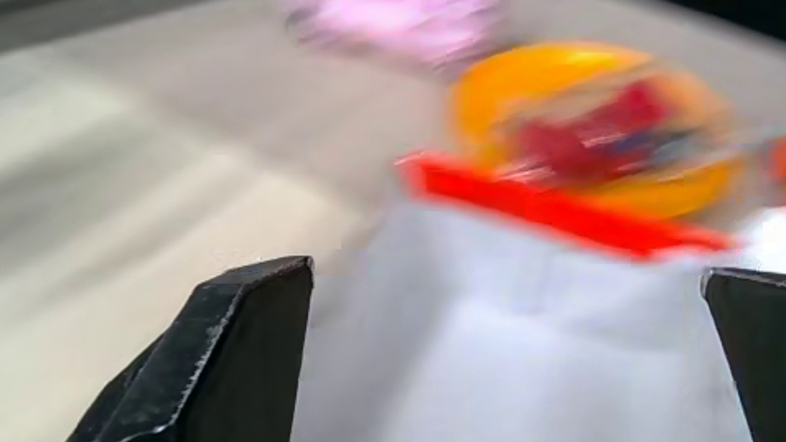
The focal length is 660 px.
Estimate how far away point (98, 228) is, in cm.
35.0
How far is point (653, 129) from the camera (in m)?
0.410
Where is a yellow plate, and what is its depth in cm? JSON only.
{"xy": [673, 195], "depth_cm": 38.7}
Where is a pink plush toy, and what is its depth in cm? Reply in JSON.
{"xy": [434, 18], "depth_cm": 45.5}
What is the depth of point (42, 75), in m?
0.445
